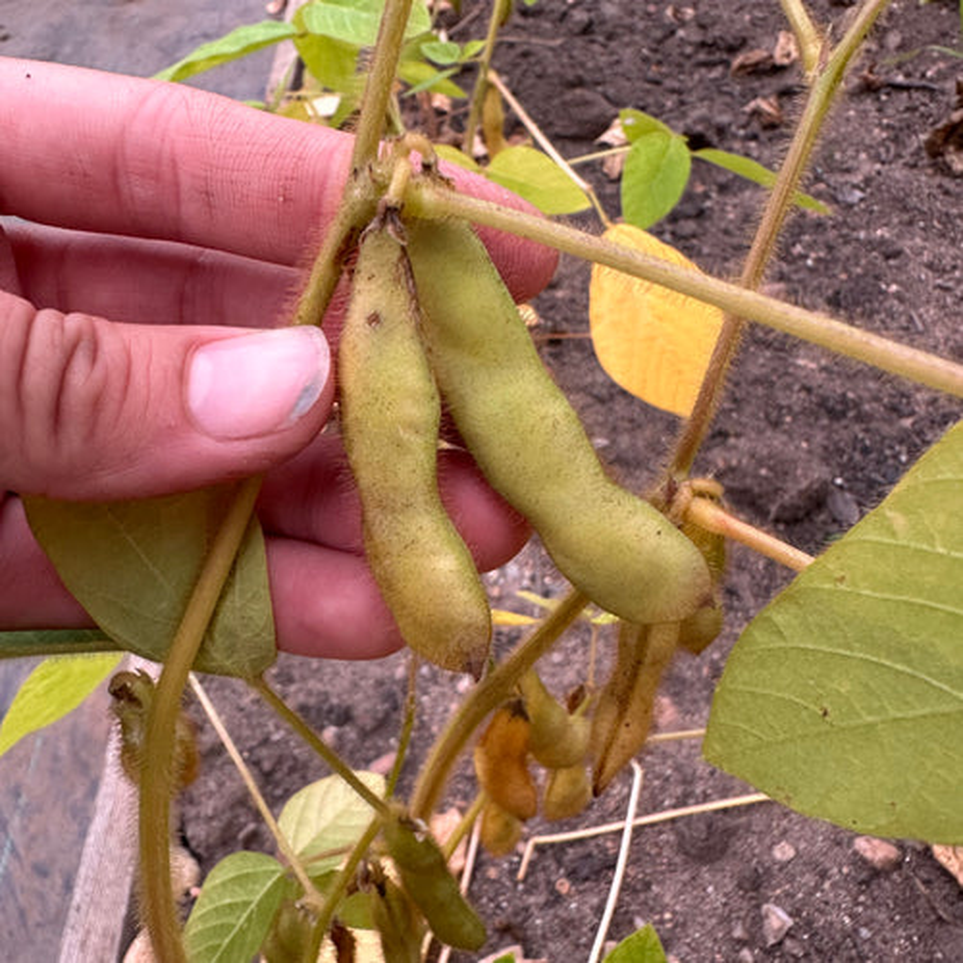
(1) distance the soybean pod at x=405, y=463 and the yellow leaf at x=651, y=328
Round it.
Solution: About 9 cm.
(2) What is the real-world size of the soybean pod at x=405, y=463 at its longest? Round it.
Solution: Probably 5 cm.
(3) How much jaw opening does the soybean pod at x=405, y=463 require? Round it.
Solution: Somewhere near 1 cm.
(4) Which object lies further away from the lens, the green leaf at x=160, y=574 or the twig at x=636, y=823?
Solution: The twig is farther.
